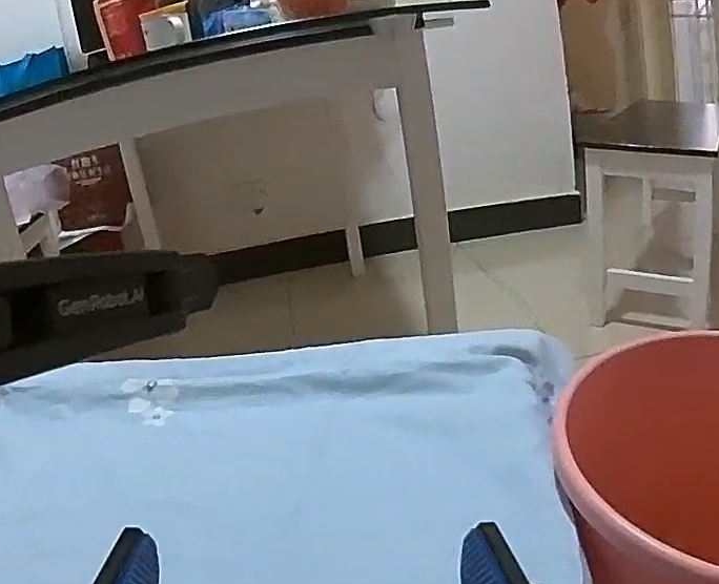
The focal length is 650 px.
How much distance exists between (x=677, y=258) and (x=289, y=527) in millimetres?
1757

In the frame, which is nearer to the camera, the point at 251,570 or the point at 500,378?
the point at 251,570

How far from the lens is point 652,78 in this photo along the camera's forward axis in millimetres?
3089

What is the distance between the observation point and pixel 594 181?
4.420 feet

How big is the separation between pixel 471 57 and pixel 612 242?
28.65 inches

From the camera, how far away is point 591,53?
313.5 cm

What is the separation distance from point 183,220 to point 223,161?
0.226 metres

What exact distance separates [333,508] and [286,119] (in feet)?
5.749

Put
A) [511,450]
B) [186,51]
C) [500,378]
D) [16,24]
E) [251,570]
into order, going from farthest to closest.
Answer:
[16,24], [186,51], [500,378], [511,450], [251,570]

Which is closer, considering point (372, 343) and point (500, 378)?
point (500, 378)

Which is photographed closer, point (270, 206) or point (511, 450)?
point (511, 450)

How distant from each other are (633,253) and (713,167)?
654 mm

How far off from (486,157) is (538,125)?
0.218 meters

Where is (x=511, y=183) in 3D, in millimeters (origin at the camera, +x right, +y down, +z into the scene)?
(511, -372, 2128)

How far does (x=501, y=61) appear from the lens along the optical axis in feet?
6.501

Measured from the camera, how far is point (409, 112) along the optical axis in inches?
33.06

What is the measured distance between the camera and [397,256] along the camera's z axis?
2064 mm

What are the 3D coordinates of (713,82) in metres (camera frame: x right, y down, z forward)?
(1.663, -1.029, 2.622)

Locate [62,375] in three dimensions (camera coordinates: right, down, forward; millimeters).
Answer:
(-241, 64, 486)

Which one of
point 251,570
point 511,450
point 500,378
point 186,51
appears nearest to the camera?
point 251,570

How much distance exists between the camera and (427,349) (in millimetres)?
443

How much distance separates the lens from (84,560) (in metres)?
0.303

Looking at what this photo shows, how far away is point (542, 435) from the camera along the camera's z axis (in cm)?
34.4
